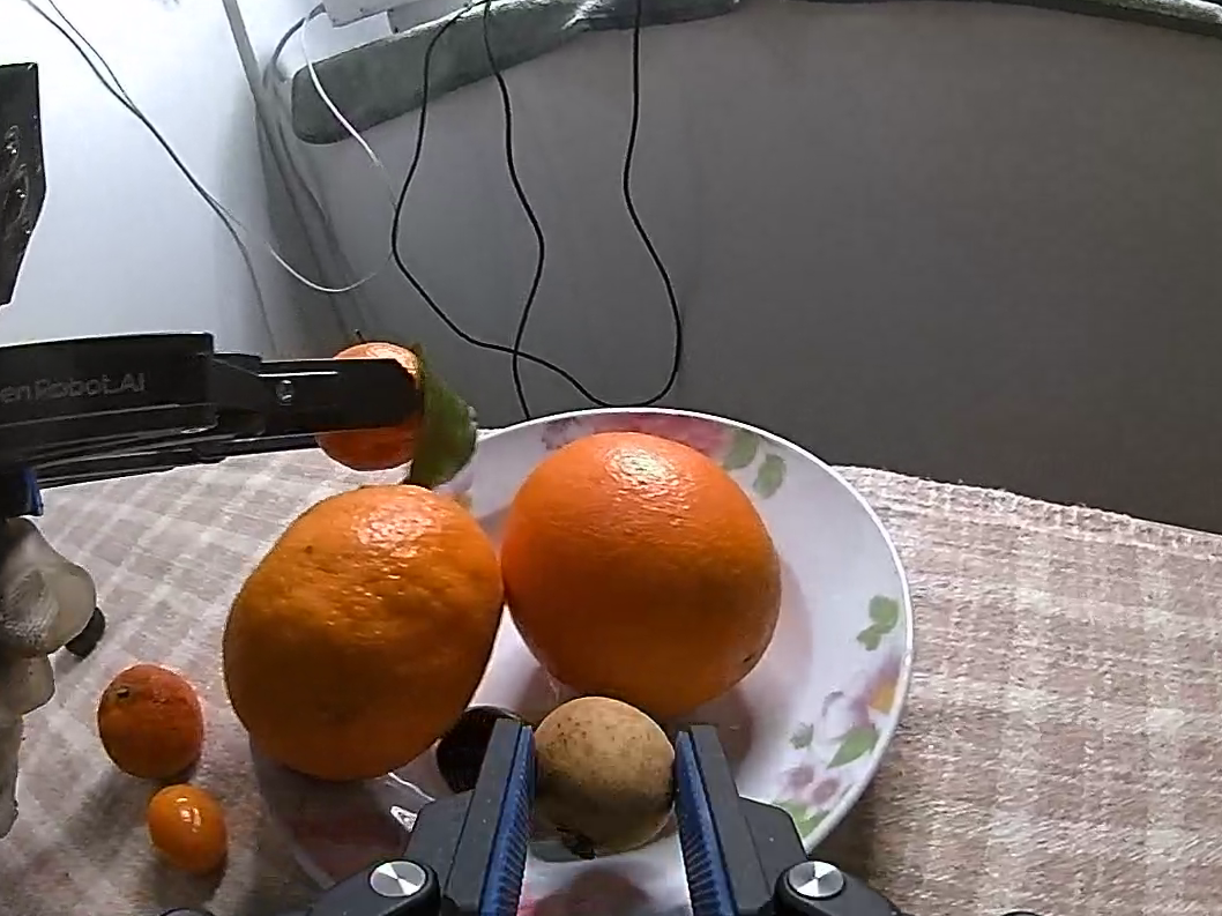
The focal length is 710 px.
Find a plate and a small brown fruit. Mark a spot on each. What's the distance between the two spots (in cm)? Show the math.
Plate: at (881, 575), depth ≈ 16.9 cm
Small brown fruit: at (604, 772), depth ≈ 11.5 cm
Difference across the image ≈ 7.7 cm
Depth difference = 16.9 − 11.5 = 5.4 cm
Straight-line distance = √(difference across the image² + depth difference²) = √(7.7² + 5.4²) = 9.4 cm
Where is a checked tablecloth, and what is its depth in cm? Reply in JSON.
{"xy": [1170, 760], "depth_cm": 14.0}
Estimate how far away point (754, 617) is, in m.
0.15
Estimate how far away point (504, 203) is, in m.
0.50
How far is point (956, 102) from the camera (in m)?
0.34
